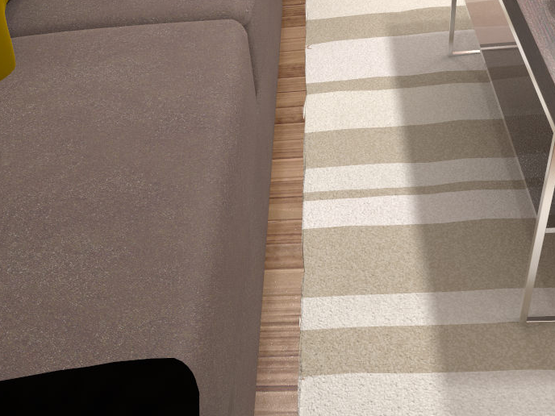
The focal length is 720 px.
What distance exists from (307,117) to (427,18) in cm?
68

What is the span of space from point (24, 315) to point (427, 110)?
4.91 ft

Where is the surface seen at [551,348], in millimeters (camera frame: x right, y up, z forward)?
(552, -284, 1462)

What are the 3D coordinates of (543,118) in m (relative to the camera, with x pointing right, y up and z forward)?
(0.58, 0.20, 1.60)

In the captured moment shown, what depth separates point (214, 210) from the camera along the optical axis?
1.07 meters

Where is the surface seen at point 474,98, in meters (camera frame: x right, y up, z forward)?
(0.58, 0.32, 2.14)

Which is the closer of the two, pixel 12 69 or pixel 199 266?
pixel 199 266

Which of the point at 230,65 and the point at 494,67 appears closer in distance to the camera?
the point at 230,65

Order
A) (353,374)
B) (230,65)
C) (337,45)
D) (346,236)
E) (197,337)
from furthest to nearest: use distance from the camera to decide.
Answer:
(337,45)
(346,236)
(353,374)
(230,65)
(197,337)

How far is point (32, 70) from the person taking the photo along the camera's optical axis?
139 cm

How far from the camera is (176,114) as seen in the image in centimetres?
123

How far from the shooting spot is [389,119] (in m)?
2.11

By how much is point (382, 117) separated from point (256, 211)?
0.75 metres

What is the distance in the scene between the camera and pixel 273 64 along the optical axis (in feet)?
6.86

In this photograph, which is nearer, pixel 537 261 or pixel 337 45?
pixel 537 261

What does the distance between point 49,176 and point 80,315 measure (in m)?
0.29

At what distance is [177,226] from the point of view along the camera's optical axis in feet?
3.37

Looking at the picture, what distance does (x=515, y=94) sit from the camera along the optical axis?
168 cm

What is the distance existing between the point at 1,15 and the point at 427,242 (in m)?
1.07

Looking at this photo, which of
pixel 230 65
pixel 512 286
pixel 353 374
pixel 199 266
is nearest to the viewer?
pixel 199 266

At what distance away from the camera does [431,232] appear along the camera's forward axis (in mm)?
1747

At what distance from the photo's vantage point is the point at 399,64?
2.33 meters

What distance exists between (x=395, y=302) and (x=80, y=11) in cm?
96
